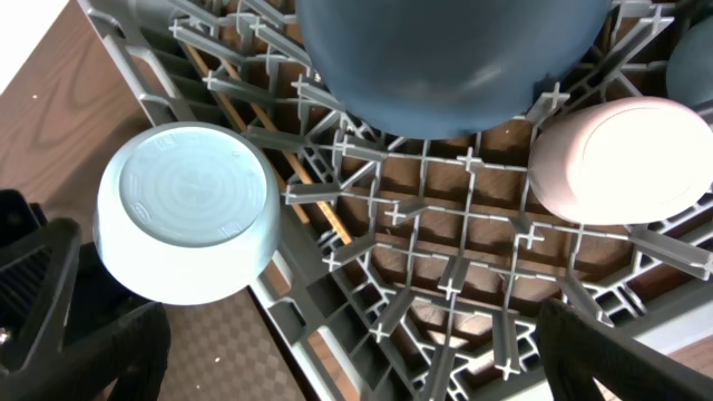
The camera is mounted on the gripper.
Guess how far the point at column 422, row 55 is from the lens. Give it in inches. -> The point at column 422, row 55 sits about 7.9 in away.
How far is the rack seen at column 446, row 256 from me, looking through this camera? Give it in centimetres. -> Approximately 28.8 cm.
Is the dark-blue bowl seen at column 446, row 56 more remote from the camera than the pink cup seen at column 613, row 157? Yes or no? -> yes
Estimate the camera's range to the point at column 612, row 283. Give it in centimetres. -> Depth: 24.6 cm.
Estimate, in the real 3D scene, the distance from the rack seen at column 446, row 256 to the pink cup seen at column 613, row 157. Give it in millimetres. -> Estimated: 151 mm.
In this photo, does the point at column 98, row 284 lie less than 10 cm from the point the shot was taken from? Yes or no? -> no
